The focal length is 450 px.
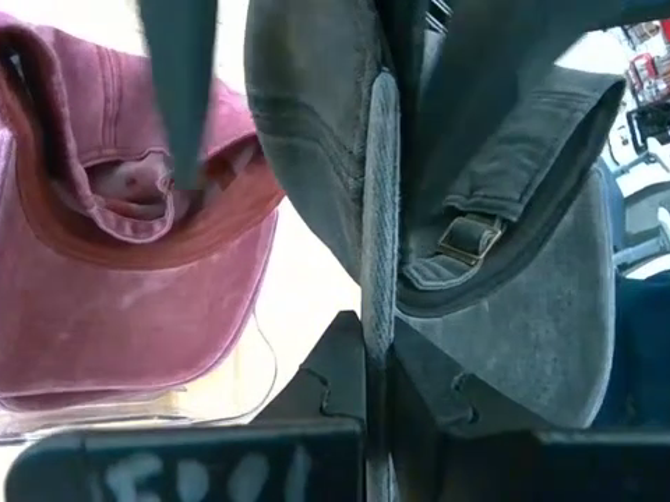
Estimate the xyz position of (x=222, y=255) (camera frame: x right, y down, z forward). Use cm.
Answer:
(-7.2, 0.3, 28.9)

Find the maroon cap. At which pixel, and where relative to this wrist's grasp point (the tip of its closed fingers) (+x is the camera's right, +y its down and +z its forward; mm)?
(94,265), offset (-144, -12, 141)

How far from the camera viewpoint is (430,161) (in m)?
0.093

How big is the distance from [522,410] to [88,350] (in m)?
0.259

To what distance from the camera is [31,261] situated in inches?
8.62

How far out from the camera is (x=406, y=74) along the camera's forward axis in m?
0.090

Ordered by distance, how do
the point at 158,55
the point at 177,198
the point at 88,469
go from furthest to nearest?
1. the point at 177,198
2. the point at 158,55
3. the point at 88,469

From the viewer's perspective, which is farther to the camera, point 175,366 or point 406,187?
point 175,366

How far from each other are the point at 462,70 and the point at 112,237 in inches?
9.00

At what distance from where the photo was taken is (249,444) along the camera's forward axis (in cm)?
3.5

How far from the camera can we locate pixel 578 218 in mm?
164

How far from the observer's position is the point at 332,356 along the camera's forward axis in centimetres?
8.0

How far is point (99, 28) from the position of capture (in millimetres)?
360

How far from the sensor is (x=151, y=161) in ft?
0.888

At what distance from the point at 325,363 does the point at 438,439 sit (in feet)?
0.077

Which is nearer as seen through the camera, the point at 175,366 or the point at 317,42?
the point at 317,42

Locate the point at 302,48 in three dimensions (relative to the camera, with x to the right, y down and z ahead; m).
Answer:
(-0.007, -0.046, 0.102)

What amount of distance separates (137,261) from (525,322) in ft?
0.701
